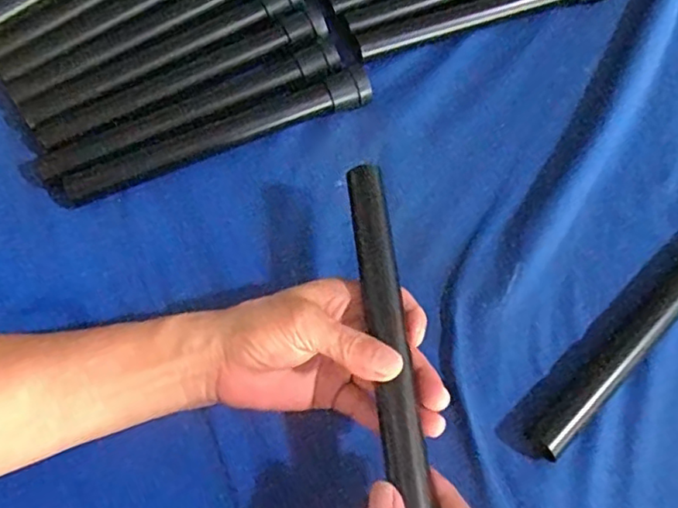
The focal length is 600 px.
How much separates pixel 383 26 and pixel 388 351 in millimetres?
307

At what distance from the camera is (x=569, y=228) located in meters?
0.45

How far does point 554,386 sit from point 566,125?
216mm

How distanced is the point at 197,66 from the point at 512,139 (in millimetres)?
266

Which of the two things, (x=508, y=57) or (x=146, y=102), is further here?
(x=508, y=57)

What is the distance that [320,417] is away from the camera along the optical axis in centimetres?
39.9

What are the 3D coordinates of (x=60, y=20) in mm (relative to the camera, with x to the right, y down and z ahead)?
(-233, -196, 496)

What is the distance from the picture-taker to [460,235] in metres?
0.45

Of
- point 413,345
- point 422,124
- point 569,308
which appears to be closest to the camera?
point 413,345

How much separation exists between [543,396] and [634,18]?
1.155 feet

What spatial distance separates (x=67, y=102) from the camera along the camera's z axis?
473 mm

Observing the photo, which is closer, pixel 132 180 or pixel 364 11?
pixel 132 180

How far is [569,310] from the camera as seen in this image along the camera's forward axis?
1.423 ft

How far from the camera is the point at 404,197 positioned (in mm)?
466

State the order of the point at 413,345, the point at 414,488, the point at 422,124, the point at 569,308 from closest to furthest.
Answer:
the point at 414,488 → the point at 413,345 → the point at 569,308 → the point at 422,124

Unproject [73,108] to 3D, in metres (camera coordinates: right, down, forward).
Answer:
(-0.209, -0.115, 0.469)

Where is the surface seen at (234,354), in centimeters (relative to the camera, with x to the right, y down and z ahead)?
(-6.2, 5.9, 35.8)

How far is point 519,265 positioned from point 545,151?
110 millimetres

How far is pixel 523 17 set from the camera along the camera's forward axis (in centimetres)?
53.3

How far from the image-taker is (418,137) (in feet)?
1.60

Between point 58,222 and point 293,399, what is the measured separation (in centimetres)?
22.3

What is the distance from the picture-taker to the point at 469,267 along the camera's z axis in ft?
1.43

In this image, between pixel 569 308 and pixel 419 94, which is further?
pixel 419 94
